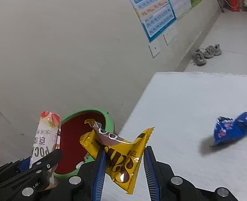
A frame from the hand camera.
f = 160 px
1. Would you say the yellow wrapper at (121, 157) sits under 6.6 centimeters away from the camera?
Nope.
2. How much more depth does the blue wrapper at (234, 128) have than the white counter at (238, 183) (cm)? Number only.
4.3
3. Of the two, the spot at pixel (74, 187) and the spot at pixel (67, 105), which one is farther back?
spot at pixel (67, 105)
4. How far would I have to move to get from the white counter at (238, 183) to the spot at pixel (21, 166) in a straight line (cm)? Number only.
34.9
